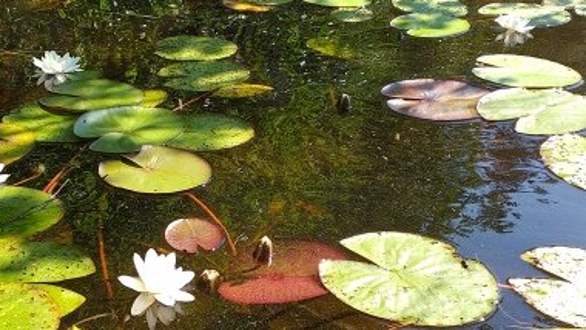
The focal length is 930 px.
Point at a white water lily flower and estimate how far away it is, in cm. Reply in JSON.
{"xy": [158, 287], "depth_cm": 114.2}
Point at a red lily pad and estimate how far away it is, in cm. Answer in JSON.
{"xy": [281, 273], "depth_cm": 120.5}
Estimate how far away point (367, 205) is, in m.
1.358
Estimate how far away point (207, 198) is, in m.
1.384
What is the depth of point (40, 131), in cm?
157.2
